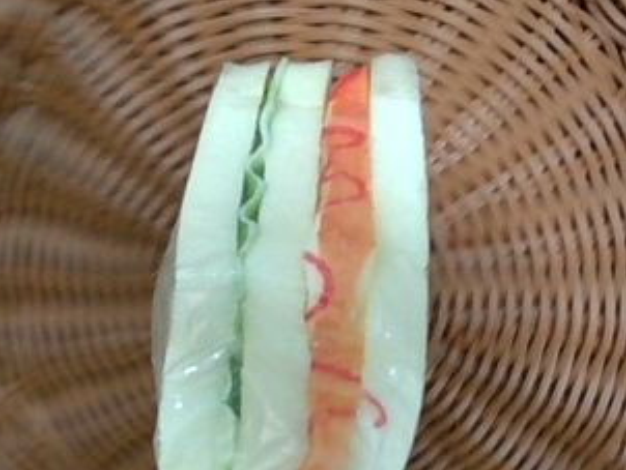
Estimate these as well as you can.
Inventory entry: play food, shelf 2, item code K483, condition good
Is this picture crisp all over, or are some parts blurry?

Some parts are blurry, especially the left side of the background.

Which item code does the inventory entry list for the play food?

K483

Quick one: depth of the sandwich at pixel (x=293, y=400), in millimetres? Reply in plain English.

About 140 millimeters.

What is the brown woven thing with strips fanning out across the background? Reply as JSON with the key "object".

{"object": "wicker basket"}

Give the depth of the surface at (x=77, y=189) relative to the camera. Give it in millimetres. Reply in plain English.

It's about 250 millimeters away.

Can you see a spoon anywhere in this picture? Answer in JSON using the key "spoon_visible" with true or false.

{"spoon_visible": false}

